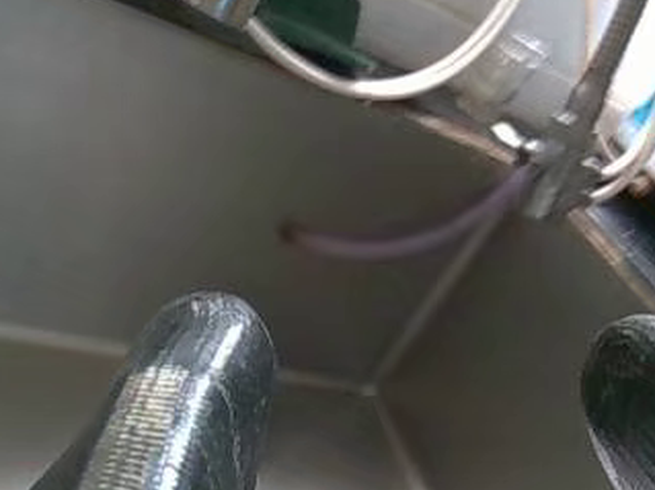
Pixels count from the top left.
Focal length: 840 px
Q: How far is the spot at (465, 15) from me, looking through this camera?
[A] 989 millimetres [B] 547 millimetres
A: [B] 547 millimetres
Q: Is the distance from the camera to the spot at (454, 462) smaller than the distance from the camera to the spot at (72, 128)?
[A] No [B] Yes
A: [A] No
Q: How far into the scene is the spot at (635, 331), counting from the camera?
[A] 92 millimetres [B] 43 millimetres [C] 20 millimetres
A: [A] 92 millimetres
